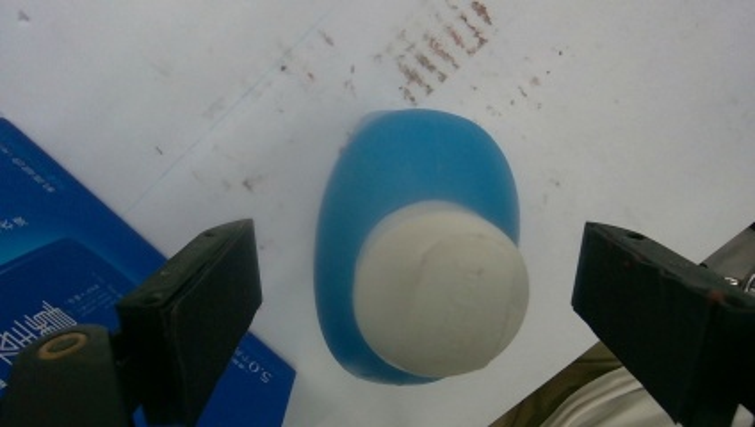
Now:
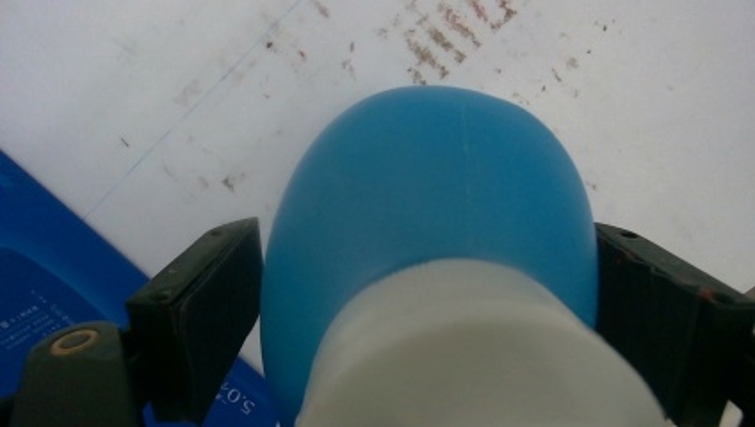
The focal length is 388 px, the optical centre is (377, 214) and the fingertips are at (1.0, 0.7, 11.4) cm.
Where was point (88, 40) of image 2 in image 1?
[130, 65]
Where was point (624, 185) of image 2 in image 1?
[582, 182]
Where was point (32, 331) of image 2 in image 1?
[97, 304]
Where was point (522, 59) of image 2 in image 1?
[494, 78]
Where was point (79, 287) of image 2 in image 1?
[126, 272]
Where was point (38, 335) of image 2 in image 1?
[101, 307]
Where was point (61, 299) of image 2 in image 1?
[115, 281]
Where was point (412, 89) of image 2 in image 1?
[406, 113]
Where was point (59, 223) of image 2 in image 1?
[104, 220]
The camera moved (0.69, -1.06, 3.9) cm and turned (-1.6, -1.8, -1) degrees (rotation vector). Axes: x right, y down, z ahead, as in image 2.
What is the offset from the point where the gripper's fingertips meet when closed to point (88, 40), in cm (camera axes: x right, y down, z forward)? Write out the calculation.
Match in image 1: (130, 65)
Lens distortion: small
Without the rotation = (130, 65) rotated by (1.6, 1.8, 1) degrees = (147, 51)
Parallax in x = 147 - 88 = 59 px
Pixels from centre = 147 - 377 = -230 px
Depth = (focal length * move right - pixels from centre * move ahead) / parallax = (388 * 0.69 - (-230) * 3.9) / 59 = (267.72 - (-897)) / 59 = 1164.72 / 59 = 19.7 cm
Right of the camera: about -14.9 cm
Down from the camera: about -9.0 cm
Offset = (right, down, depth) - fingertips = (-14.9, -9.0, 19.7) - (1.0, 0.7, 11.4) = (-15.9, -9.7, 8.3) cm
Is that point where the fingertips would close? no
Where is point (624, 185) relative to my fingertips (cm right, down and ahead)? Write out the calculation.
Match in image 1: (582, 182)
Lens distortion: small
Without the rotation = (582, 182) rotated by (1.6, 1.8, 1) degrees = (599, 174)
Parallax in x = 599 - 624 = -25 px
Pixels from centre = 599 - 377 = 222 px
Depth = (focal length * move right - pixels from centre * move ahead) / parallax = (388 * 0.69 - 222 * 3.9) / (-25) = (267.72 - 865.8) / (-25) = -598.08 / (-25) = 23.9 cm
Right of the camera = (x - centre x) * depth / focal length = (624 - 377) * 23.9 / 388 = 15.2 cm
Down from the camera = (y - centre y) * depth / focal length = (185 - 214) * 23.9 / 388 = -1.8 cm
Offset = (right, down, depth) - fingertips = (15.2, -1.8, 23.9) - (1.0, 0.7, 11.4) = (14.2, -2.5, 12.5) cm
Is that point where the fingertips would close? no
